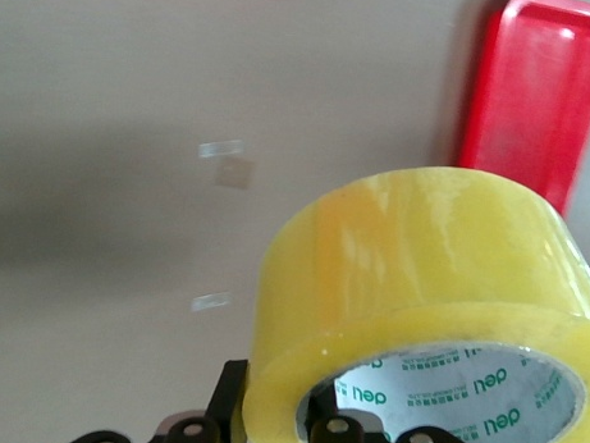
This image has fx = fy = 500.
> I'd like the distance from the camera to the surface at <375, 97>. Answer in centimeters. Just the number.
44.0
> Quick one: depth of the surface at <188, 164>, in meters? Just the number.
0.358
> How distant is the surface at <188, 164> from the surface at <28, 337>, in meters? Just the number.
0.157
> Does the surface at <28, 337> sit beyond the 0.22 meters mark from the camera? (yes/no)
yes
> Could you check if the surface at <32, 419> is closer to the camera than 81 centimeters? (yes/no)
yes
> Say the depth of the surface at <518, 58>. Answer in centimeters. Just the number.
54.0
